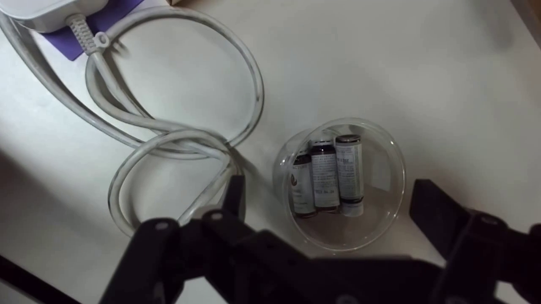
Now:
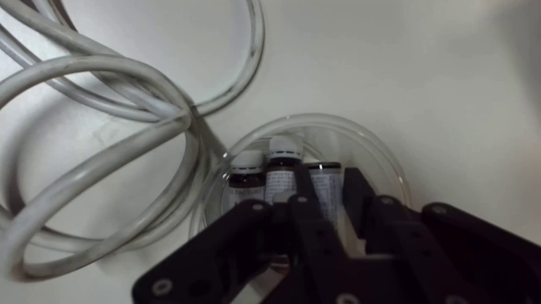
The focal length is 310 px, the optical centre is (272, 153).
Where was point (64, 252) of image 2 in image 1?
hidden
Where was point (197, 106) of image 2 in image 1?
[229, 142]
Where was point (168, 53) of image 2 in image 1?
[204, 112]
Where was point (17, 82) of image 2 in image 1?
[132, 159]
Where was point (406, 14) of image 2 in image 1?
[361, 40]
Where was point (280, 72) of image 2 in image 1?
[278, 105]
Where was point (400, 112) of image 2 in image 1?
[367, 111]
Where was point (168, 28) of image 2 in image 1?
[201, 96]
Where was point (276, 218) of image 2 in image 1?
on the gripper
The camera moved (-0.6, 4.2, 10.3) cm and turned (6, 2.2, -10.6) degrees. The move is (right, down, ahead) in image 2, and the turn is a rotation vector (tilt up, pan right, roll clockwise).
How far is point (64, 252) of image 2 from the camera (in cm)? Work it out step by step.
Match in image 1: hidden, so can't triangulate
Depth by eye ≈ 18.1 cm
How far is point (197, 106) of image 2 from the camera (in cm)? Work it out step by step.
Match in image 1: (229, 142)
Lens distortion: small
Without the rotation = (229, 142) rotated by (-6, -2.2, 10.6) degrees = (217, 165)
Shift in y = 165 − 106 = 59 px
Pixels from centre = 165 − 153 = 12 px
Depth = (focal length × move down − pixels from centre × move ahead) ÷ shift = (310 × 4.2 − 12 × 10.3) ÷ 59 = (1302 − 123.6) ÷ 59 = 1178.4 ÷ 59 = 20.0 cm
